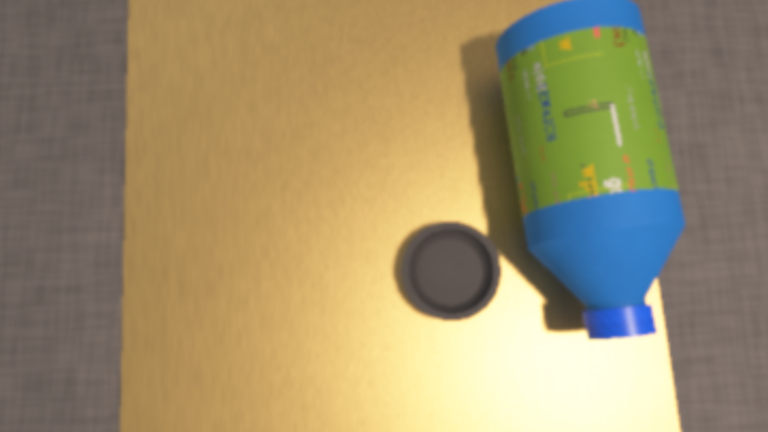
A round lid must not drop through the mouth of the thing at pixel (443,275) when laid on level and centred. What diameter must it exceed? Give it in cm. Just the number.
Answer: 4.3
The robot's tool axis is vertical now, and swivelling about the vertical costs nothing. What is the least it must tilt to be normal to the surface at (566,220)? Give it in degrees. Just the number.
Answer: 44
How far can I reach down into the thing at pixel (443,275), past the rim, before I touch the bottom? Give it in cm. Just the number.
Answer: 0.8
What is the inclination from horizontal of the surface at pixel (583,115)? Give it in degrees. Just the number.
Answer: 19
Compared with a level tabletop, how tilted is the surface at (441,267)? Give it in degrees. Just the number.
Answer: 0
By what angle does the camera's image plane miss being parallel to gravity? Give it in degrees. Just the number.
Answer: 80
